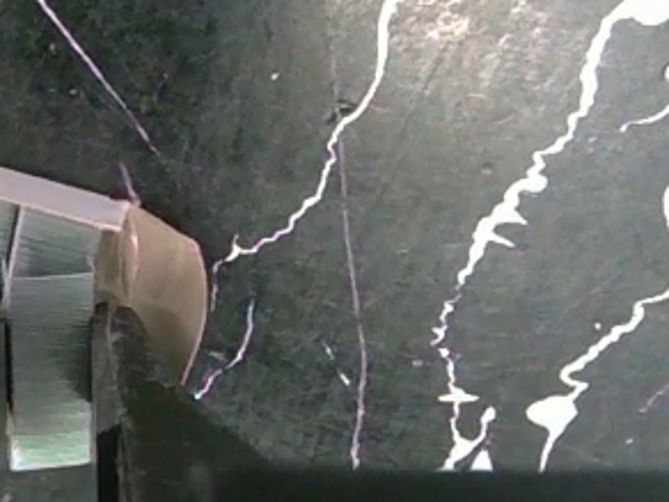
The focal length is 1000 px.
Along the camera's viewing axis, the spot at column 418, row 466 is 6.9 inches out.
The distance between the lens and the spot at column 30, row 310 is 5.5 inches.
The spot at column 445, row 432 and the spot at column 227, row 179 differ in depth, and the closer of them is the spot at column 227, row 179.
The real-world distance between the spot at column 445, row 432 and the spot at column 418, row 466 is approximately 0.3 inches.
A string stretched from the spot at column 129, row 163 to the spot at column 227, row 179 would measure 0.6 inches.
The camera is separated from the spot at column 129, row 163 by 5.5 inches.
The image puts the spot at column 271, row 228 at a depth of 5.8 inches.
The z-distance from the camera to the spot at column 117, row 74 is 5.2 inches.
